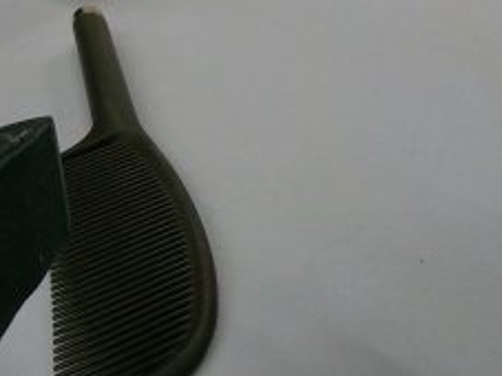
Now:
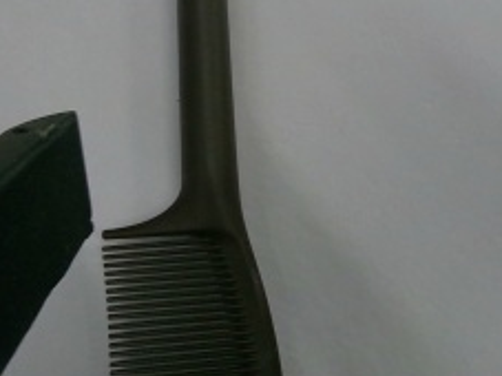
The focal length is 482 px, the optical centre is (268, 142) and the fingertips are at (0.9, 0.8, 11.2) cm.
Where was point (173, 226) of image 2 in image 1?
[90, 142]
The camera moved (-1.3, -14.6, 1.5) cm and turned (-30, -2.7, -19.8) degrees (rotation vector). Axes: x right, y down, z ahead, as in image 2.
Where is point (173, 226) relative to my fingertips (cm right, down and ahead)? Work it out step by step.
In image 1: (90, 142)
Lens distortion: small
With the camera's turn undone = (90, 142) rotated by (30, 2.7, 19.8) degrees = (146, -201)
Disparity in y = -201 - 226 = -427 px
Pixels from centre = -201 - 142 = -343 px
Depth = (focal length * move down - pixels from centre * move ahead) / disparity = (482 * (-14.6) - (-343) * 1.5) / (-427) = (-7037.2 - (-514.5)) / (-427) = -6522.7 / (-427) = 15.3 cm
Right of the camera = (x - centre x) * depth / focal length = (173 - 268) * 15.3 / 482 = -3.0 cm
Down from the camera = (y - centre y) * depth / focal length = (226 - 142) * 15.3 / 482 = 2.7 cm
Offset = (right, down, depth) - fingertips = (-3.0, 2.7, 15.3) - (0.9, 0.8, 11.2) = (-3.9, 1.9, 4.1) cm
Between the fingers? no
